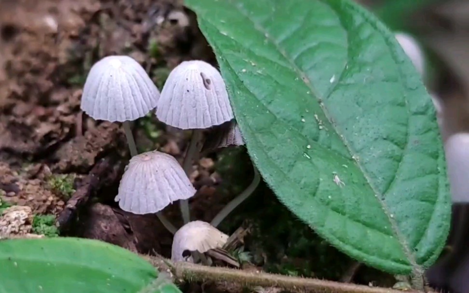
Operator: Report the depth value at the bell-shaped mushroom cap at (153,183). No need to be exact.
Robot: 13 centimeters.
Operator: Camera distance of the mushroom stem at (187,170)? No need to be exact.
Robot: 14 centimeters.
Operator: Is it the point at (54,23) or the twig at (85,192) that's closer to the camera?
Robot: The twig at (85,192).
